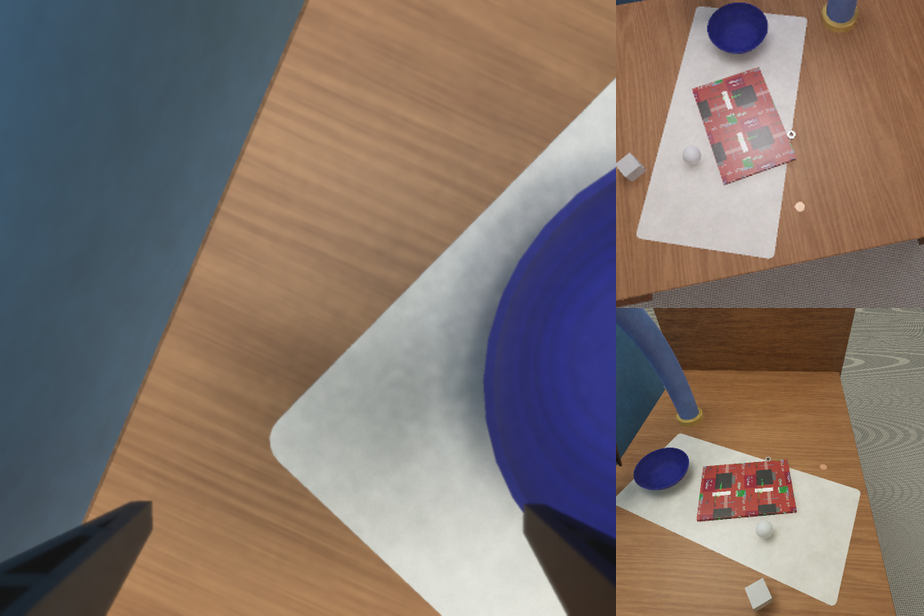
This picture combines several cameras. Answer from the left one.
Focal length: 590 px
Please determine how far apart the point at [264, 325] and the point at [475, 441] are.
Options: 4.7 centimeters | 33.4 centimeters | 9.1 centimeters | 17.4 centimeters

9.1 centimeters

How far off is the point at [397, 245] from the point at [294, 183]?
Options: 9.6 centimeters | 4.5 centimeters

4.5 centimeters

Next, the distance between the point at [6, 351] and the point at [511, 505].
Options: 16.6 centimeters | 50.9 centimeters | 29.1 centimeters | 9.5 centimeters

29.1 centimeters

Judging by depth only, is the point at [35, 217] nearer to the viewer than the point at [397, 245]?
Options: Yes | No

No

camera to the point at [6, 351] distance pls
Options: 17.6 centimeters | 35.4 centimeters

35.4 centimeters

So how far away from us is the point at [511, 505] in this picture?
Options: 22.1 centimeters | 11.6 centimeters

22.1 centimeters

At what distance from the camera does the point at [264, 325] appear?
Options: 10.9 centimeters | 22.3 centimeters | 92.7 centimeters | 45.4 centimeters

22.3 centimeters

